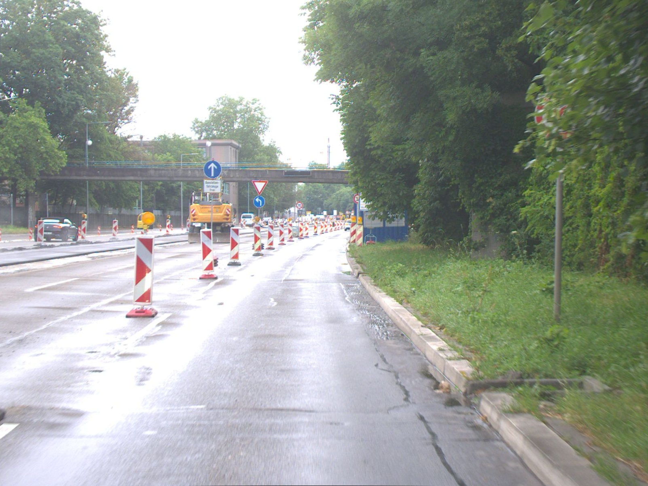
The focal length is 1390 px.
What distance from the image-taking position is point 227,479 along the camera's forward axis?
8109 millimetres

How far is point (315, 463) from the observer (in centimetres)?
867

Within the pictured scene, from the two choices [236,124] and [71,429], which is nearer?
[71,429]

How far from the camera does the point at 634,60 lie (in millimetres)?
8655

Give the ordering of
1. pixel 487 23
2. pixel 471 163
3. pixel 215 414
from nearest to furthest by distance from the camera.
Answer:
pixel 215 414 → pixel 487 23 → pixel 471 163

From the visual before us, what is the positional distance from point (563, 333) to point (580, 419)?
3.68 metres

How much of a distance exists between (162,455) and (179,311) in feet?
42.4

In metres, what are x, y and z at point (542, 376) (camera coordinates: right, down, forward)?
(1.93, 1.17, 12.29)

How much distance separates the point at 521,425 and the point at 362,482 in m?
1.71

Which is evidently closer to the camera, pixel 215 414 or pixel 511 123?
pixel 215 414

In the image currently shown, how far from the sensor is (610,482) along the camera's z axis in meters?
7.34

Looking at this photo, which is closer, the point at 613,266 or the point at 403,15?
the point at 613,266

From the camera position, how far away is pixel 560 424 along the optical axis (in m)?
9.42

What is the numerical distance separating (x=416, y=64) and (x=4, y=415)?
23908 mm

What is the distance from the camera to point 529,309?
17.6 m

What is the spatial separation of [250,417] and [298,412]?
433mm

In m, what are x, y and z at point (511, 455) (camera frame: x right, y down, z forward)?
(1.23, 1.38, 9.11)

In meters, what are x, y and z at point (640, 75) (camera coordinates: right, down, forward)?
(2.12, -1.11, 9.31)

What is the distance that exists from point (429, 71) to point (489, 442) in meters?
26.9

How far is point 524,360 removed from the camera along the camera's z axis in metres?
12.6

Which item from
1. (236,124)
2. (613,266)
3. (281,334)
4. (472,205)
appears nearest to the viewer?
(281,334)

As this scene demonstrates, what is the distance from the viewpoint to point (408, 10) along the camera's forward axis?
1266 inches

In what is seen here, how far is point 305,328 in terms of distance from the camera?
62.5 feet
